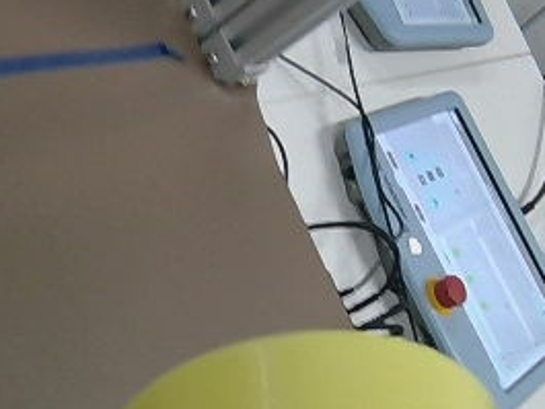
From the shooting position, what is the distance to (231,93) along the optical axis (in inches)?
24.43

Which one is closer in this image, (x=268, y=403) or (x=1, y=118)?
(x=268, y=403)

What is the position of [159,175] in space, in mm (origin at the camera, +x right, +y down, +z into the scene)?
(-66, -16, 552)

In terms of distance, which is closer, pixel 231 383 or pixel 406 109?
pixel 231 383

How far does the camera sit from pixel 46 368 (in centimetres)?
45.0

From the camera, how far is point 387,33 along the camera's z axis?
956mm

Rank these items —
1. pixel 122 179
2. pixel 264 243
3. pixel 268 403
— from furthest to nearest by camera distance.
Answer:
pixel 264 243 → pixel 122 179 → pixel 268 403

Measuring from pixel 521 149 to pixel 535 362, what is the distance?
0.994 ft

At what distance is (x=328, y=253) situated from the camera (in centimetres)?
78.6

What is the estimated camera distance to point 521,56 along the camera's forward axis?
1201mm

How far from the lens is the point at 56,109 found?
1.707 ft

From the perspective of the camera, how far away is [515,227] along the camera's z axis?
38.01 inches

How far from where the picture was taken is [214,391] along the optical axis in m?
0.13

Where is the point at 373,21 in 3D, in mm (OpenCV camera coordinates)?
(99, -178, 951)

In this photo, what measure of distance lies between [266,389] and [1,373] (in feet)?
1.10

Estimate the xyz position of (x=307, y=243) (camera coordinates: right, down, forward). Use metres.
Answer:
(0.023, 0.026, 0.617)

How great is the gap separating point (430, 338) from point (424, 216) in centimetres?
11.1

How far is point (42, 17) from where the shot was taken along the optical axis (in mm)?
540

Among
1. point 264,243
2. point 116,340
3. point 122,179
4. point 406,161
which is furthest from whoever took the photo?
point 406,161

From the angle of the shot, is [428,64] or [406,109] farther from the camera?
[428,64]

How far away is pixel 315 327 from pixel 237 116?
14.6cm
